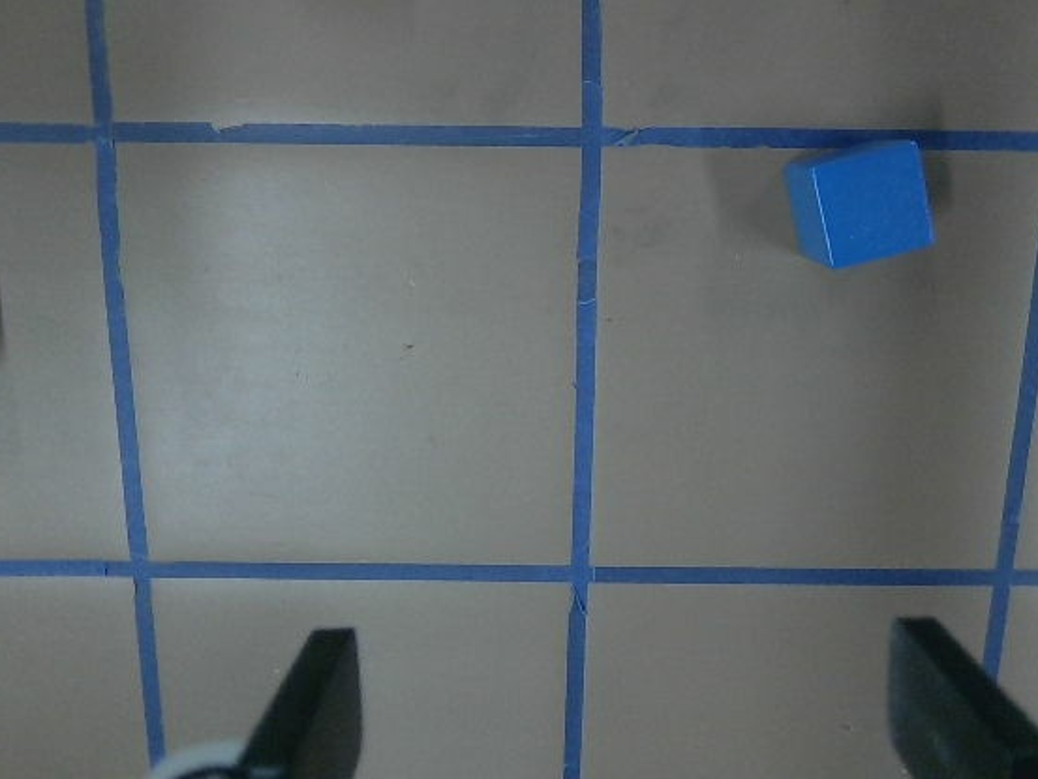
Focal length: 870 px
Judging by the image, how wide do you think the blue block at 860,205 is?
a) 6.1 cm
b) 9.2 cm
a)
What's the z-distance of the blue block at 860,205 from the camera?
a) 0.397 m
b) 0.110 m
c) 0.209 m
a)
